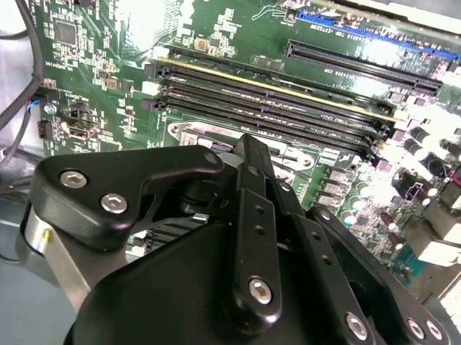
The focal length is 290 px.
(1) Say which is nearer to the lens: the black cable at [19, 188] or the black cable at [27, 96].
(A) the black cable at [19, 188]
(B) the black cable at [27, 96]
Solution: B
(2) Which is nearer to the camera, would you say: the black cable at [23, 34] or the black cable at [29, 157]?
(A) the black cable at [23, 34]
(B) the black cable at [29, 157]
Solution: A
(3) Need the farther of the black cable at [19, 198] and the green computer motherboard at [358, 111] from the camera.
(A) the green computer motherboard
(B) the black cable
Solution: B
